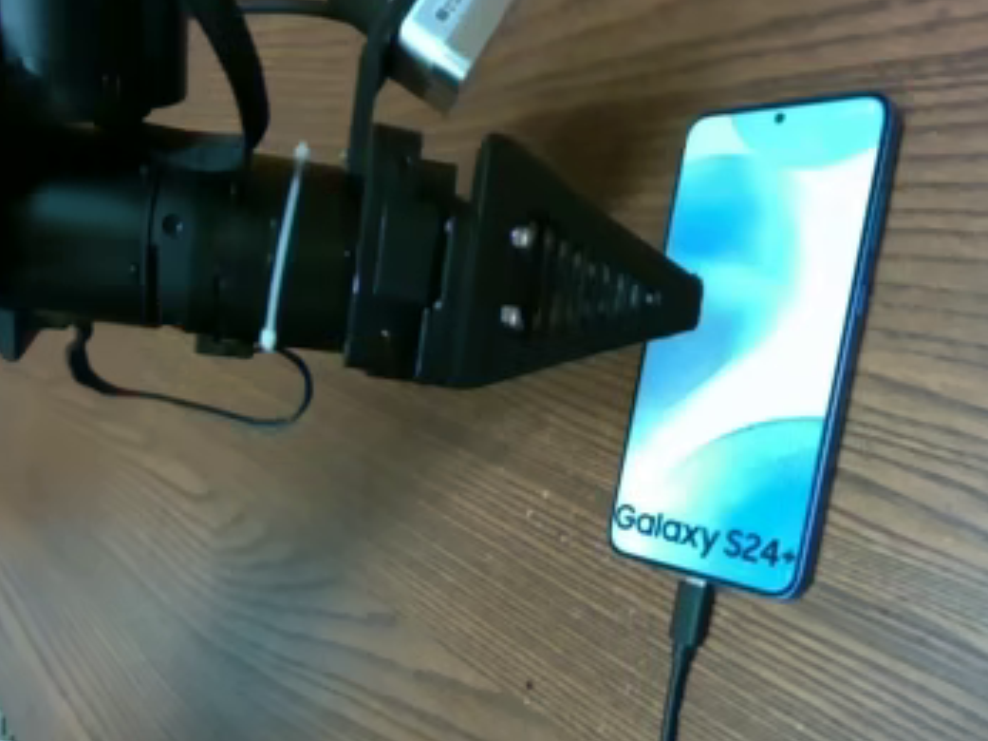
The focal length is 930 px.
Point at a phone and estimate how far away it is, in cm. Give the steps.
Position in the image: (784, 163)
Endpoints: (706, 580), (799, 105)
Apparent span = √((799 − 706)² + (580 − 105)²) = 484 px
Real span ≈ 15.5 cm
Distance = focal length × real span ÷ apparent span = 930 × 15.5 ÷ 484 = 29.8 cm
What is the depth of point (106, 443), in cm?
64.7
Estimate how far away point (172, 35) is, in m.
0.236
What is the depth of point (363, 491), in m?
0.443
